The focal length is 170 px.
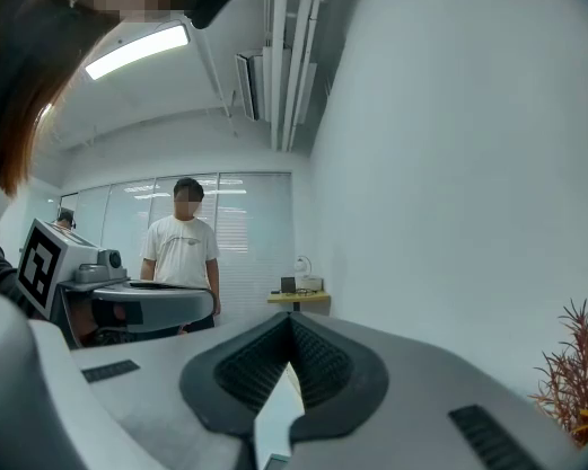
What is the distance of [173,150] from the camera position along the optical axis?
7.415 feet

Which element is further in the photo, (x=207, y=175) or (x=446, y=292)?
(x=207, y=175)

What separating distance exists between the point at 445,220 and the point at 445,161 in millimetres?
184

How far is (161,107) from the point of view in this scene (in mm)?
1931

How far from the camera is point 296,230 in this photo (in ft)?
7.44

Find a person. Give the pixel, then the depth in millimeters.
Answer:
[182, 253], 1005 millimeters

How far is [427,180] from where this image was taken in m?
0.49

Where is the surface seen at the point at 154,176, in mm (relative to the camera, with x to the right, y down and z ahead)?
(-2227, -918, 2171)

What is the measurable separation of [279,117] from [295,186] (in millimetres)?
946

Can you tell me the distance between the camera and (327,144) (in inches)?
62.91

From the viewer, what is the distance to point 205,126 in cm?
237.0

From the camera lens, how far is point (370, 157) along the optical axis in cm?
85.0

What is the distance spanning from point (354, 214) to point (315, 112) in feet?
5.88

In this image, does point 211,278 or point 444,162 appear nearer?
point 444,162

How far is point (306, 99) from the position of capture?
1606 mm

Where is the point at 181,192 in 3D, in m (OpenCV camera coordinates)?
(-0.786, -0.294, 1.038)

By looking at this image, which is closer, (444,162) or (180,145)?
(444,162)

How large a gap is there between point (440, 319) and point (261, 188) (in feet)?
7.66
